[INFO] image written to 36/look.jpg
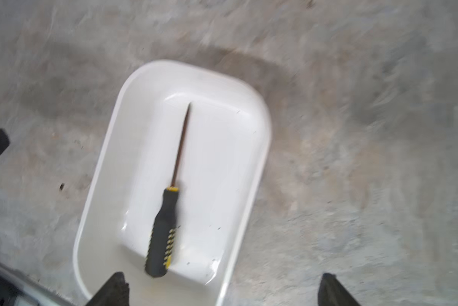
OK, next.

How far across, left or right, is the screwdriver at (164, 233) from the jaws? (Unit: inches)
The left/right gap between the gripper fingers and the screwdriver at (164, 233) measures 3.2 inches left.
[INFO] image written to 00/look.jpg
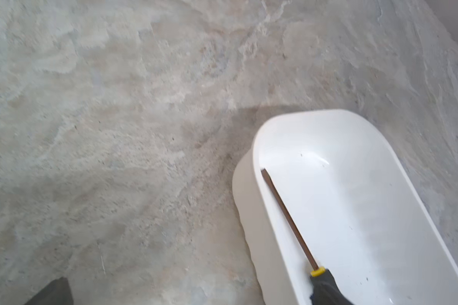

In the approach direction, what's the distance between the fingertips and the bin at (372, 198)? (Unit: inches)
Only counting the approach direction, the bin at (372, 198) is forward of the fingertip plane by 5.7 inches.
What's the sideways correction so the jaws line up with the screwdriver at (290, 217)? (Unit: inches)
The lateral move that lines the hand up with the screwdriver at (290, 217) is 3.4 inches right.
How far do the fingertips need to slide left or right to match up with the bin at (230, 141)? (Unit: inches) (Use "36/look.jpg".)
The lateral offset of the bin at (230, 141) from the gripper fingertips is 0.2 inches left.
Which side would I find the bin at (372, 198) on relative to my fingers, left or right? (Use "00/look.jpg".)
The lateral correction needed for the bin at (372, 198) is to the right.
